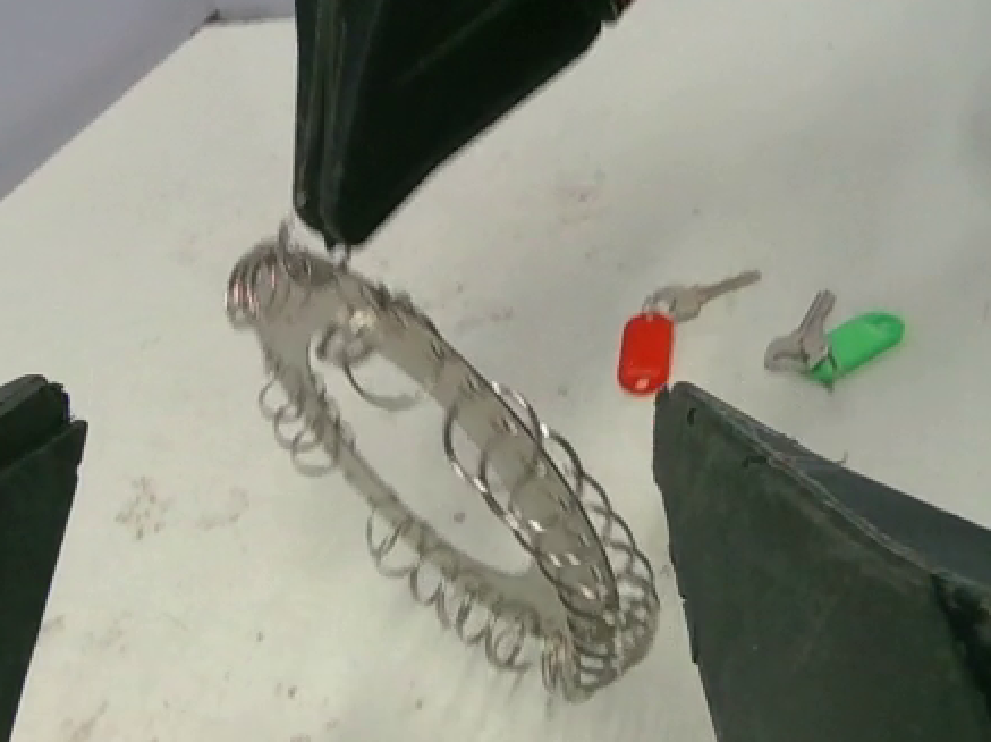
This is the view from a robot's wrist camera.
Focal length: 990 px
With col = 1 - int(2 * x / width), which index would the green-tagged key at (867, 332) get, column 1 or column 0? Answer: column 0
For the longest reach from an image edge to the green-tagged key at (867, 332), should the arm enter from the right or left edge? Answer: left
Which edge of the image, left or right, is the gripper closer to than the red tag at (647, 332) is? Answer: left
